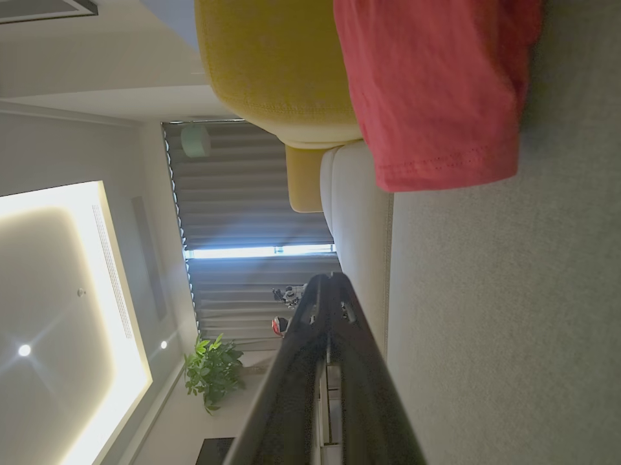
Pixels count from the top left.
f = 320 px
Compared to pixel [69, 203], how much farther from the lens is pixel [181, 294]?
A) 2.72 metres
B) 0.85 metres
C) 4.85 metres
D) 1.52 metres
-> D
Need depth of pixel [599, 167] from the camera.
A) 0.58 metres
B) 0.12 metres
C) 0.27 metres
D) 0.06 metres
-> B
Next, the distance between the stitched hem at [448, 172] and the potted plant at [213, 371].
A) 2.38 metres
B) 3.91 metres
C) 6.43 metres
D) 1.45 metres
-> B
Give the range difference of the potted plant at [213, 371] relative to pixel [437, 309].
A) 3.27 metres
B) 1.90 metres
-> A
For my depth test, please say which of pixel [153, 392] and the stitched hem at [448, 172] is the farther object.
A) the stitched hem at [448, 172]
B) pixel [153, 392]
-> B
